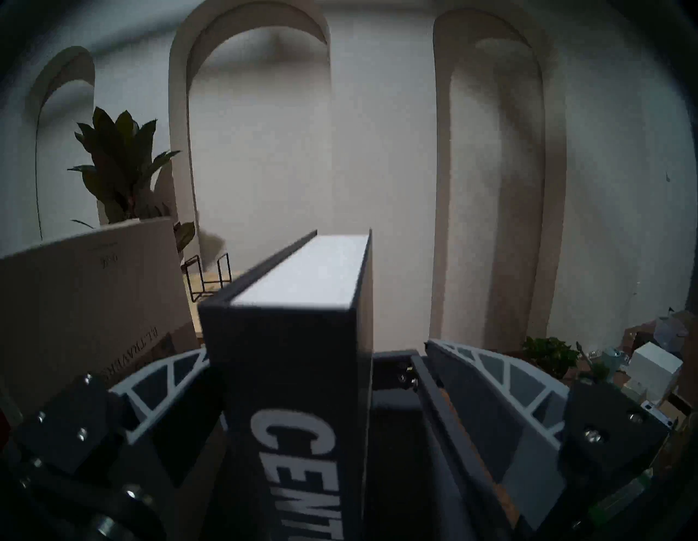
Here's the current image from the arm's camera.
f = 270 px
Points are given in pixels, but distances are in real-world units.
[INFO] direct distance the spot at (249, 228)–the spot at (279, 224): 0.17 m
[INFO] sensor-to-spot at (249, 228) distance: 1.46 m
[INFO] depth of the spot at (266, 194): 1.42 m
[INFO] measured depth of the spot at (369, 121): 1.19 m
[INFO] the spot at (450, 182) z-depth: 1.46 m
